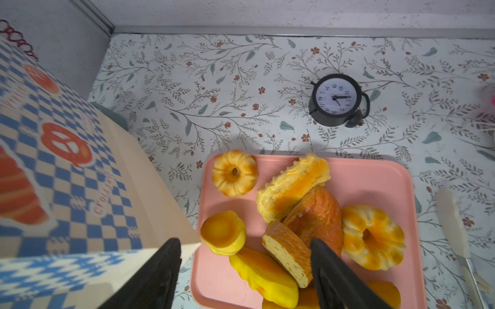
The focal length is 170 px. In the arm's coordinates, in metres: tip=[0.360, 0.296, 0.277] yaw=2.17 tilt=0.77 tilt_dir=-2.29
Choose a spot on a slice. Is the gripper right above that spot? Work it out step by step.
Slice: at (281, 241)
Where the gripper would land: (274, 217)
Gap right in the image ≈ 0.012 m
Gap up in the image ≈ -0.024 m
Image right, in the arm's axes = (cos(yaw), sin(yaw)) = (cos(2.17), sin(2.17)) = (-0.564, 0.826)
Image up, in the arm's axes = (-sin(yaw), cos(yaw)) = (-0.826, -0.564)
Move = gap right × image right + gap up × image up = 0.012 × (-0.564, 0.826) + (-0.024) × (-0.826, -0.564) = (0.013, 0.023) m
Target = tip + move = (0.360, 0.296) + (0.013, 0.023) = (0.373, 0.319) m
Length of the move = √(0.013² + 0.023²) = 0.026 m
Lined up (within 0.02 m)? 0.026 ≥ 0.02, so no
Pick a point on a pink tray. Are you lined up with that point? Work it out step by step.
Pink tray: at (373, 182)
Where the gripper would land: (274, 217)
Gap right in the image ≈ 0.177 m
Gap up in the image ≈ 0.053 m
Image right, in the arm's axes = (cos(yaw), sin(yaw)) = (cos(2.17), sin(2.17)) = (-0.564, 0.826)
Image up, in the arm's axes = (-sin(yaw), cos(yaw)) = (-0.826, -0.564)
Move = gap right × image right + gap up × image up = 0.177 × (-0.564, 0.826) + 0.053 × (-0.826, -0.564) = (-0.144, 0.116) m
Target = tip + move = (0.360, 0.296) + (-0.144, 0.116) = (0.216, 0.412) m
Length of the move = √((-0.144)² + 0.116²) = 0.185 m
Lined up (within 0.02 m)? 0.185 ≥ 0.02, so no
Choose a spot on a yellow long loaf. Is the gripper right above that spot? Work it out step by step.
Yellow long loaf: at (308, 174)
Where the gripper would land: (274, 217)
Gap right in the image ≈ 0.060 m
Gap up in the image ≈ 0.065 m
Image right, in the arm's axes = (cos(yaw), sin(yaw)) = (cos(2.17), sin(2.17)) = (-0.564, 0.826)
Image up, in the arm's axes = (-sin(yaw), cos(yaw)) = (-0.826, -0.564)
Move = gap right × image right + gap up × image up = 0.060 × (-0.564, 0.826) + 0.065 × (-0.826, -0.564) = (-0.088, 0.013) m
Target = tip + move = (0.360, 0.296) + (-0.088, 0.013) = (0.272, 0.309) m
Length of the move = √((-0.088)² + 0.013²) = 0.089 m
Lined up (within 0.02 m)? 0.089 ≥ 0.02, so no
